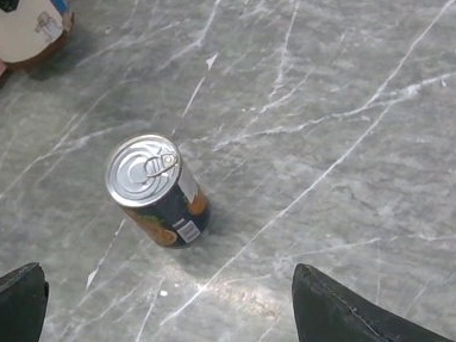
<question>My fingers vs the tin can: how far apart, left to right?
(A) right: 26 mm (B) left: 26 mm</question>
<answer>B</answer>
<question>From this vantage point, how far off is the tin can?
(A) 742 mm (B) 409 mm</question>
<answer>B</answer>
